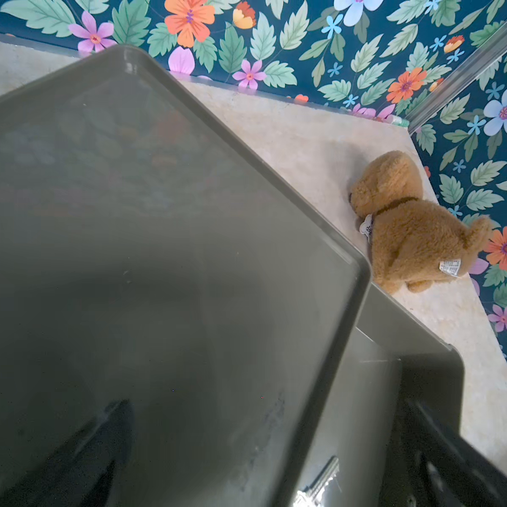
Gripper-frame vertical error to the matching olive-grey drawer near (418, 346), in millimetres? down 78 mm
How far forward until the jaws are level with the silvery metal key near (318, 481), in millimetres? ~43 mm
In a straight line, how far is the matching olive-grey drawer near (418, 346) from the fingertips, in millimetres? ~182 mm
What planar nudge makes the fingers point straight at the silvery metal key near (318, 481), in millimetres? right 32 mm, down 126 mm
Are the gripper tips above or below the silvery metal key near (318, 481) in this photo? above
